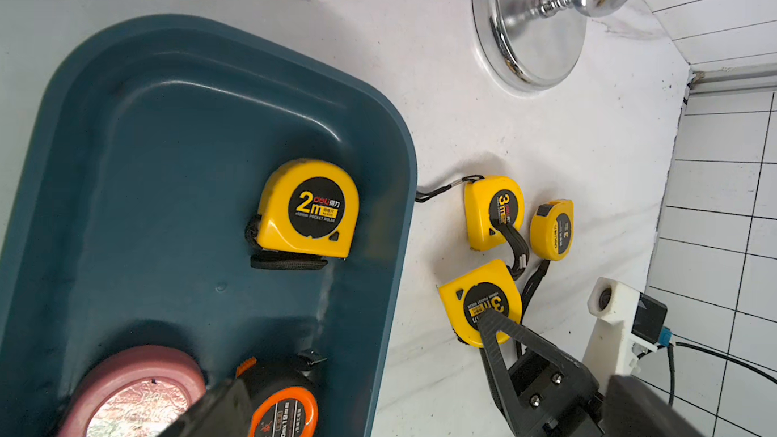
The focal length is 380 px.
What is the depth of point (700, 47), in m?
0.594
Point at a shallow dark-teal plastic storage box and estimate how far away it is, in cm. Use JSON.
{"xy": [230, 34], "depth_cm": 16.3}
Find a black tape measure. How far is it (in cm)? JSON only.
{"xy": [280, 424], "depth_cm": 21.5}
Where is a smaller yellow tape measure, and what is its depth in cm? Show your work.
Location: (554, 229)
Edges: (551, 202), (551, 260)
Apparent size = 260 - 202 = 58 px
Physical size: about 5.5 cm
Distance from the camera = focal length * physical size / apparent size = 380 * 5.5 / 58 = 36.0 cm
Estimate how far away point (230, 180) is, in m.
0.225
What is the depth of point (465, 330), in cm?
28.6
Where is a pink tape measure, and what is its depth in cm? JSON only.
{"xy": [121, 416], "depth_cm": 18.3}
